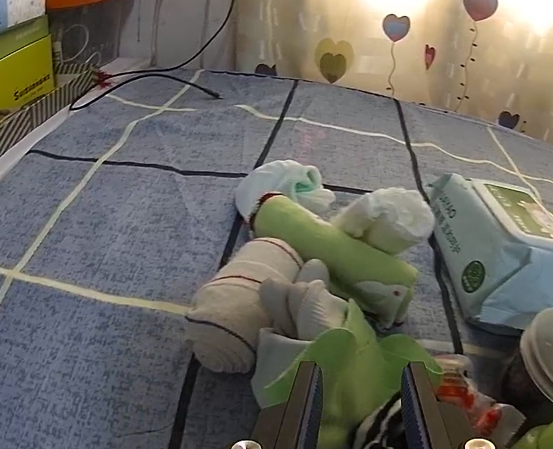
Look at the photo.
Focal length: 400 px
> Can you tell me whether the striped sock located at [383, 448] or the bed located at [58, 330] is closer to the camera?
The striped sock
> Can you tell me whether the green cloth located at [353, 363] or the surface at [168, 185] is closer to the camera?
The green cloth located at [353, 363]
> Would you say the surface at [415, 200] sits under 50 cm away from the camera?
Yep
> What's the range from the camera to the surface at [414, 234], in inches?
7.9 in
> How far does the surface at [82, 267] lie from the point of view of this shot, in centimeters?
26.5 cm
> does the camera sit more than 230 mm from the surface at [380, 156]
Yep
